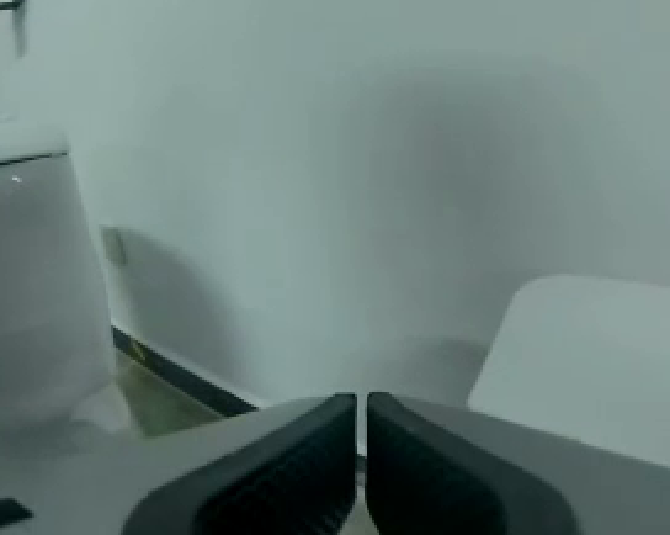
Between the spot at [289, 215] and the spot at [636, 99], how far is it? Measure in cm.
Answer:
37.0 cm
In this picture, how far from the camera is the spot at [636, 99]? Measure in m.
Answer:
That's 0.211 m.
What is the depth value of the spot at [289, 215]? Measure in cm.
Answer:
I'd estimate 44.4 cm.
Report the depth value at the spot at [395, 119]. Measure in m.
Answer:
Around 0.324 m.
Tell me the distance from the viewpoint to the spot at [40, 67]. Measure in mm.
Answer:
716 mm or so.
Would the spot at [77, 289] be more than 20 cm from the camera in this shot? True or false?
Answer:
True
